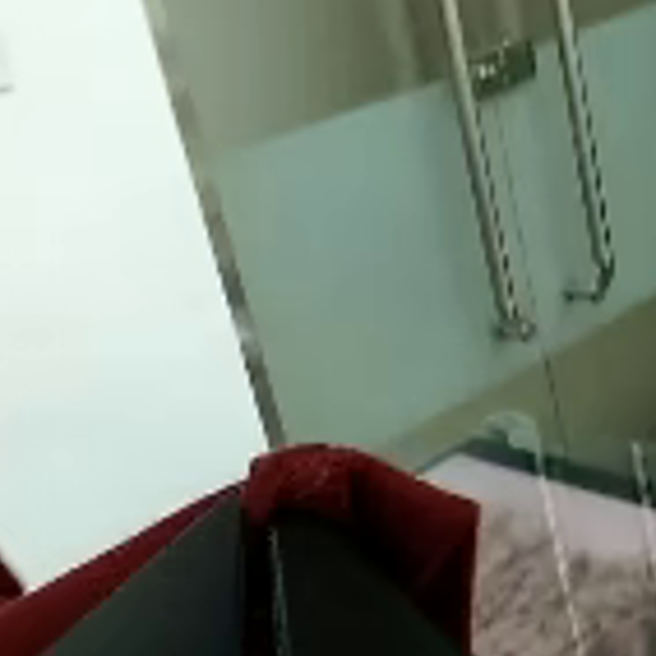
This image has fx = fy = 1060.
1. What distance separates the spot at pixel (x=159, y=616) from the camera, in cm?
11.6
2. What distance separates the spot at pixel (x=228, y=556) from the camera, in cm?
13.7
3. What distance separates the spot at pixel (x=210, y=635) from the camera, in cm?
11.4
